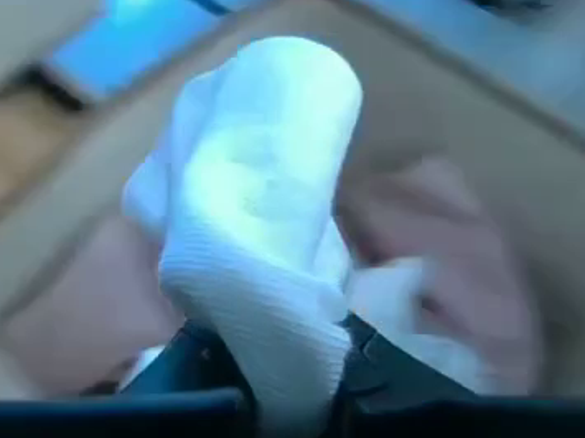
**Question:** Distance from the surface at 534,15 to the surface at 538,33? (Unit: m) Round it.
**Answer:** 0.12 meters

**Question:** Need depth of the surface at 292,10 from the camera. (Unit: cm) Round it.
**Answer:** 32 centimeters

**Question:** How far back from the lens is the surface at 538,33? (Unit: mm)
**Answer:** 2154 millimeters

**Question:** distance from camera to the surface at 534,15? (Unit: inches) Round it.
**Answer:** 87 inches

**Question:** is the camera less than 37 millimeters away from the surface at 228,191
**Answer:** no

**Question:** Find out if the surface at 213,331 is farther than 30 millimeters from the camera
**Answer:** yes

